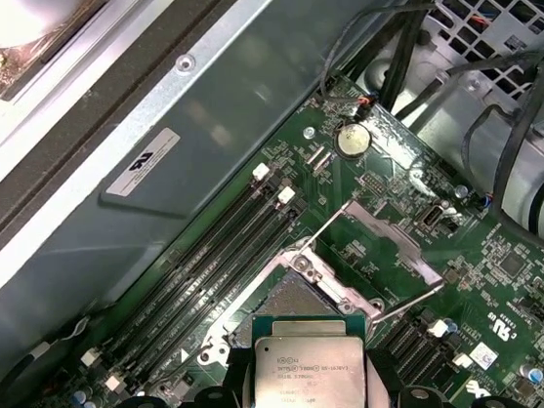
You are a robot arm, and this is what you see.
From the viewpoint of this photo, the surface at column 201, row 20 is 9.9 centimetres away.
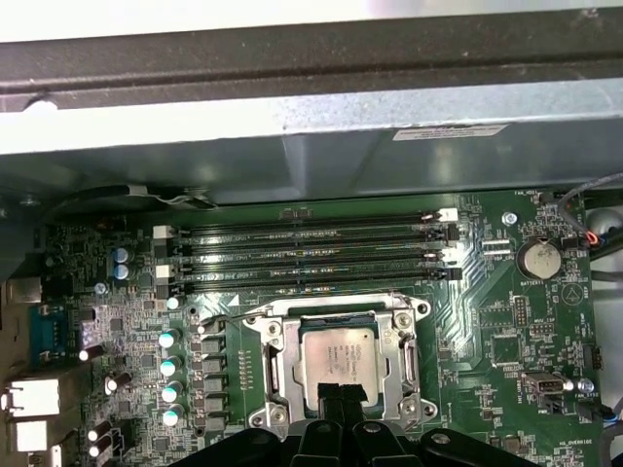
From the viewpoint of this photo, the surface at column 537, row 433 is 21.0 centimetres away.
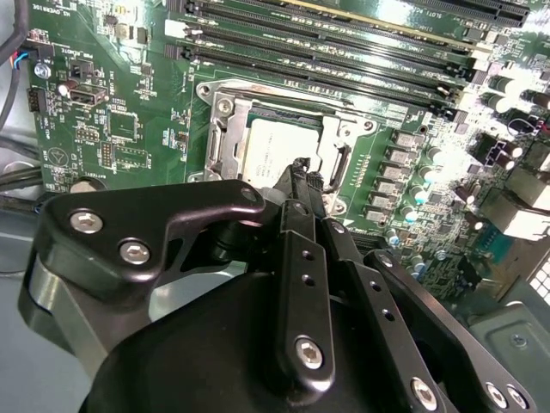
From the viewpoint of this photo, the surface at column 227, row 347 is 6.6 centimetres away.
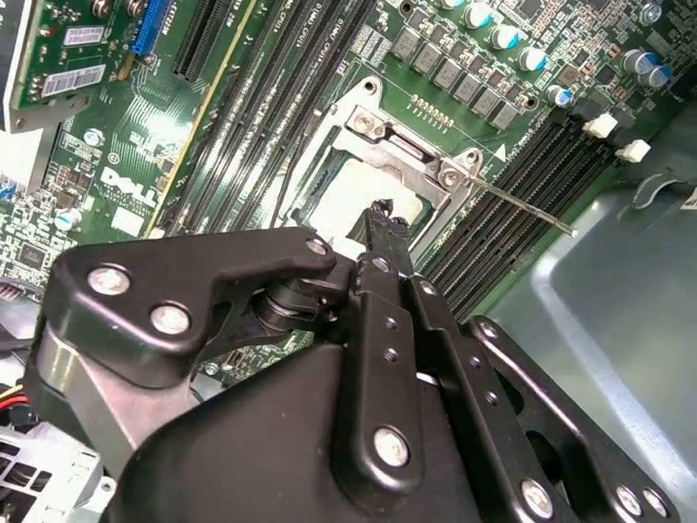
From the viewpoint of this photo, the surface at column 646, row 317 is 15.9 centimetres away.
